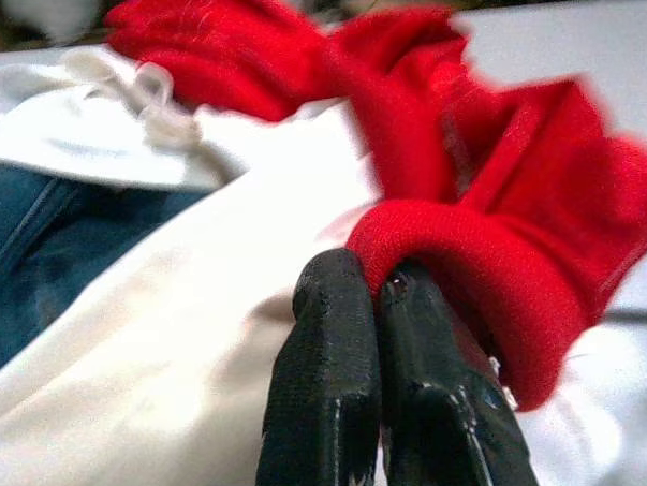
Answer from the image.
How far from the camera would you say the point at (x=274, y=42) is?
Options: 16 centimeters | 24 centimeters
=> 24 centimeters
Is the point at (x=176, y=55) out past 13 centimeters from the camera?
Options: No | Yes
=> Yes
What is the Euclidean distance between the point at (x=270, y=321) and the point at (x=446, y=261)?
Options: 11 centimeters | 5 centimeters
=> 5 centimeters
